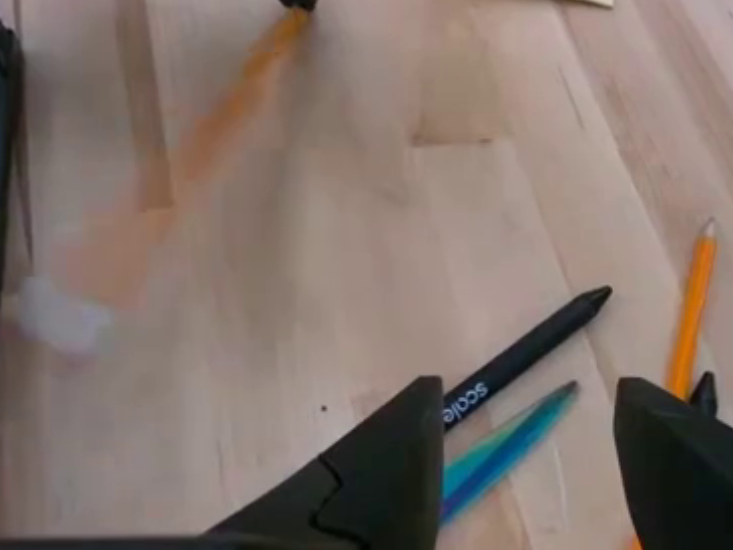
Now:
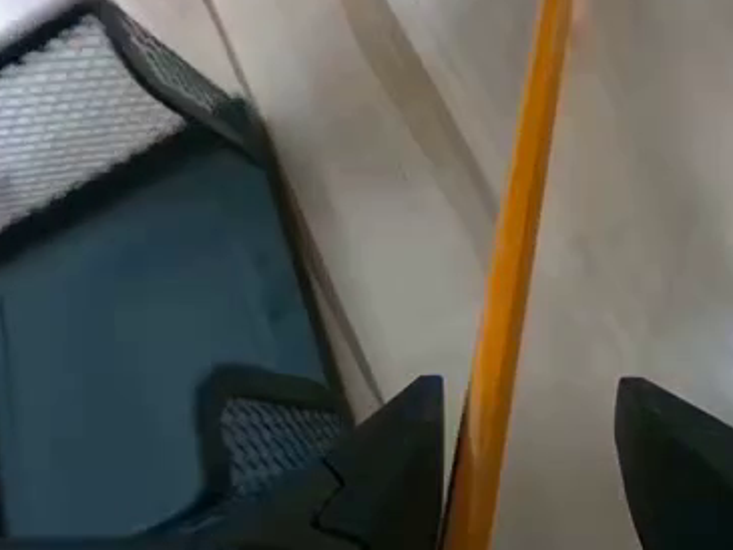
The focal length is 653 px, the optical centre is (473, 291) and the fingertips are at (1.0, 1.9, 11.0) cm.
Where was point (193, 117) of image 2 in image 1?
out of view
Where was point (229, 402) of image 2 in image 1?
out of view
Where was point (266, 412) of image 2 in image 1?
out of view
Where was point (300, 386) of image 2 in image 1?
out of view
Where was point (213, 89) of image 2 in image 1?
out of view
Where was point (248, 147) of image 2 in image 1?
[3, 62]
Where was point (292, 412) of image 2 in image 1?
out of view
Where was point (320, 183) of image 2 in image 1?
[48, 108]
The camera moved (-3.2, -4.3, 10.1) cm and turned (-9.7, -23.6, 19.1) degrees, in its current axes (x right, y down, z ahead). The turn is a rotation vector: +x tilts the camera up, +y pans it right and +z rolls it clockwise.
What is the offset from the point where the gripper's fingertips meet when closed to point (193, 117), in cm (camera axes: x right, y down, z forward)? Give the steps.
Same point in image 1: out of view, so can't triangulate
Estimated depth ≈ 13.8 cm
Right of the camera = (x - centre x) · depth / focal length = (193 - 473) · 13.8 / 653 = -5.9 cm
Down from the camera = (y - centre y) · depth / focal length = (117 - 291) · 13.8 / 653 = -3.7 cm
From the fingertips = (right, down, depth) - fingertips = (-5.9, -3.7, 13.8) - (1.0, 1.9, 11.0) = (-6.9, -5.6, 2.8) cm
Between the fingers? no
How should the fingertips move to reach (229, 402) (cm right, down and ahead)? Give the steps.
Same point in image 1: out of view, so can't triangulate
Estimated depth ≈ 10.2 cm
Right of the camera = (x - centre x) · depth / focal length = (229 - 473) · 10.2 / 653 = -3.8 cm
Down from the camera = (y - centre y) · depth / focal length = (402 - 291) · 10.2 / 653 = 1.7 cm
From the fingertips = (right, down, depth) - fingertips = (-3.8, 1.7, 10.2) - (1.0, 1.9, 11.0) = (-4.8, -0.2, -0.8) cm
Between the fingers? maybe
